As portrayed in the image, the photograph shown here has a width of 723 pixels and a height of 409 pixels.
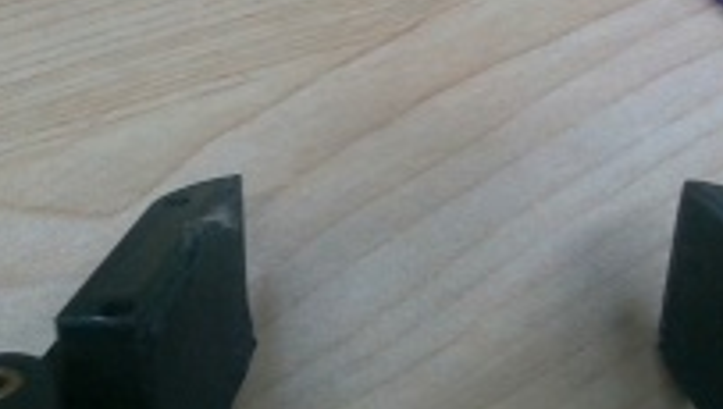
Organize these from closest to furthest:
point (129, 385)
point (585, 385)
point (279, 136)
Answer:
point (129, 385), point (585, 385), point (279, 136)

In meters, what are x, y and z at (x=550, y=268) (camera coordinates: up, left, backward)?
(-0.009, -0.027, -0.110)

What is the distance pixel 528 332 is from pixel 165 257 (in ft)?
0.18

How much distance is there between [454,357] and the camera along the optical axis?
0.344 ft

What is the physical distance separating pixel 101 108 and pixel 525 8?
0.07 metres

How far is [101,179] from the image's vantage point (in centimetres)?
12.0

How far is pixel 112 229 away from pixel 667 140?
8.6 centimetres

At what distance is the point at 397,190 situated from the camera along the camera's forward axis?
0.12 m

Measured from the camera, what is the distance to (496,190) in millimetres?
117

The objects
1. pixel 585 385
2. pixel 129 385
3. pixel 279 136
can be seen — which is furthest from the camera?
pixel 279 136

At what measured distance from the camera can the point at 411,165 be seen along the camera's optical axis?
0.12m

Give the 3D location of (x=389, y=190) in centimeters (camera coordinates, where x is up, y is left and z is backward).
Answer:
(0.2, -0.4, -11.7)

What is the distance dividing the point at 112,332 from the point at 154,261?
11mm

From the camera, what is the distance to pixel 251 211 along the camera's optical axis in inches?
4.58

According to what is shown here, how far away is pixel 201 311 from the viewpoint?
3.01 inches

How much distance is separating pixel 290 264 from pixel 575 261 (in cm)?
4.1

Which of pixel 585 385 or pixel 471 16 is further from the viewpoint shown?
pixel 471 16

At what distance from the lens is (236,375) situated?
0.306ft

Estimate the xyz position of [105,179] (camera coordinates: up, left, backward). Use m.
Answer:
(0.004, 0.039, -0.120)

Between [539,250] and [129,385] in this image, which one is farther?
[539,250]

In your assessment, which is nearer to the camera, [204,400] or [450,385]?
[204,400]

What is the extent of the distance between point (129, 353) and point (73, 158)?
0.07 m

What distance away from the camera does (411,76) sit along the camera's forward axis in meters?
0.13
